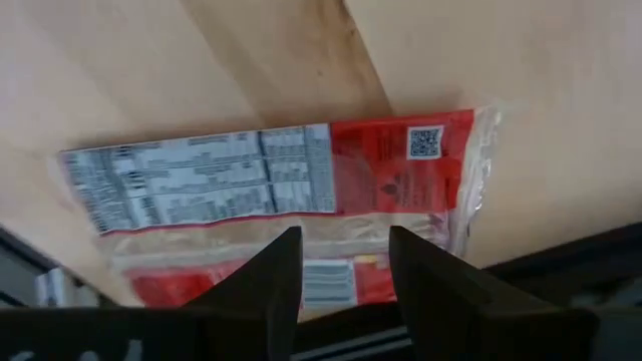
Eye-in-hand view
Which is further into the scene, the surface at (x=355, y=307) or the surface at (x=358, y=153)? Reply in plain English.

Of the surface at (x=355, y=307) and the surface at (x=358, y=153), the one with the larger depth is the surface at (x=355, y=307).

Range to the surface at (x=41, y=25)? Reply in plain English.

In this image, the depth of the surface at (x=41, y=25) is roughly 10.6 cm.

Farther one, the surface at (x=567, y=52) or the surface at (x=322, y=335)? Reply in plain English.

Of the surface at (x=567, y=52) and the surface at (x=322, y=335), the one sitting further away is the surface at (x=322, y=335).

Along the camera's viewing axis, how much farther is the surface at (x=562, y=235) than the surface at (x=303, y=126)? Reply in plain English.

The surface at (x=562, y=235) is farther from the camera than the surface at (x=303, y=126) by 4.2 cm.

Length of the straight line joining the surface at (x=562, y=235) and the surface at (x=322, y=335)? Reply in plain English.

The Euclidean distance from the surface at (x=562, y=235) to the surface at (x=322, y=335) measures 13.7 cm.

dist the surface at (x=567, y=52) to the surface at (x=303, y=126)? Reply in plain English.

The real-world distance between the surface at (x=567, y=52) and the surface at (x=303, y=126) is approximately 9.1 cm.

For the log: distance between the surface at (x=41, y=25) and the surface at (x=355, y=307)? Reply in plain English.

The segment joining the surface at (x=41, y=25) and the surface at (x=355, y=307) has a length of 18.7 cm.

